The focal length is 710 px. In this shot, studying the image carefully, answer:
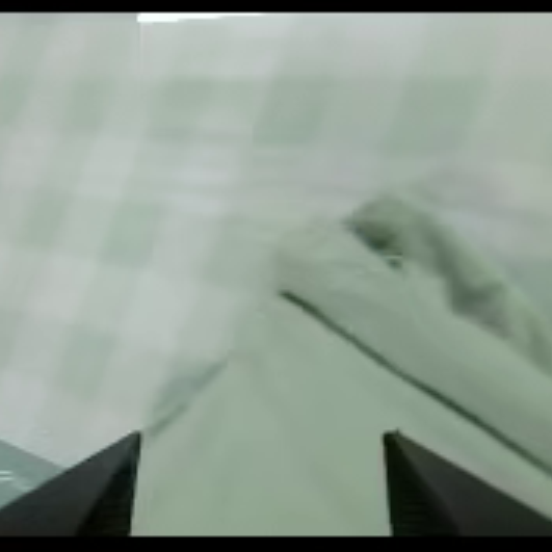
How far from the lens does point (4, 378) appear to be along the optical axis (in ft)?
1.398

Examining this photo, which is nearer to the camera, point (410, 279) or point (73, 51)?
point (410, 279)

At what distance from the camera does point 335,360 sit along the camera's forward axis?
330mm

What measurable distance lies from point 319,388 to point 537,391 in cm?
9.6

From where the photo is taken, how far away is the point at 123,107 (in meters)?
0.433

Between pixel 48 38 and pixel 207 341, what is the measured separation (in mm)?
255

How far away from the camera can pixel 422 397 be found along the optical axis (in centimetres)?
30.6

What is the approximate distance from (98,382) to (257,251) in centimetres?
11.8

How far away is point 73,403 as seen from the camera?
396 millimetres

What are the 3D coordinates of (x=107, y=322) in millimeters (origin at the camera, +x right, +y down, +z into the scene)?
(-95, 26, 398)

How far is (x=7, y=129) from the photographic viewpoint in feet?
1.584

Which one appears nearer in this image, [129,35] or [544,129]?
[544,129]

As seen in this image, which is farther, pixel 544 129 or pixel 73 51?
pixel 73 51

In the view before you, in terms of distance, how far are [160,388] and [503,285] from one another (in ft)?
0.587

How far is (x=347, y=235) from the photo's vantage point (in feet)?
1.113

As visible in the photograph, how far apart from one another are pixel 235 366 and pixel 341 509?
86mm

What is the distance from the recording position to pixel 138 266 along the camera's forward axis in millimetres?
397

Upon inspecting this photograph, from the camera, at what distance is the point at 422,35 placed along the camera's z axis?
346 millimetres

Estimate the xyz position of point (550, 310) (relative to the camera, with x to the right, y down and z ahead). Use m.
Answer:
(0.109, 0.014, 0.286)

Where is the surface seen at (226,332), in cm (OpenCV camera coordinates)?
(-2.5, 2.8, 35.9)

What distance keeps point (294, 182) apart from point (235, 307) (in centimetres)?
6.9
